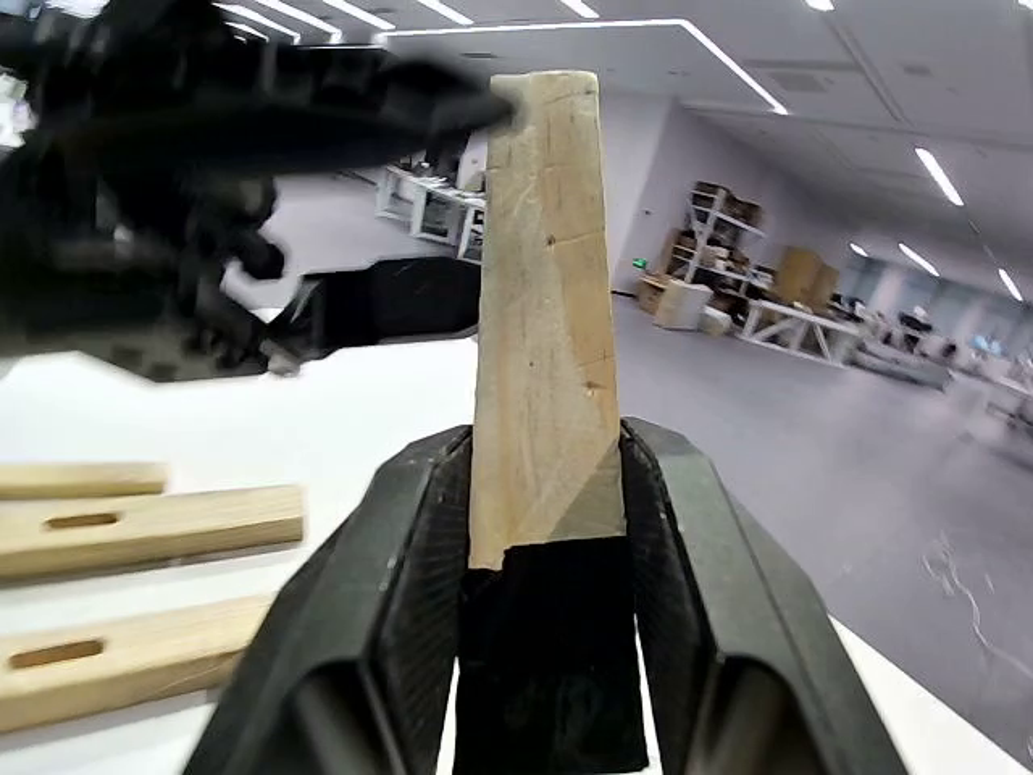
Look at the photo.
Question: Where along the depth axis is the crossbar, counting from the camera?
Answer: 4.1in

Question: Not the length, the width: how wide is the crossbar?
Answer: 1.1in

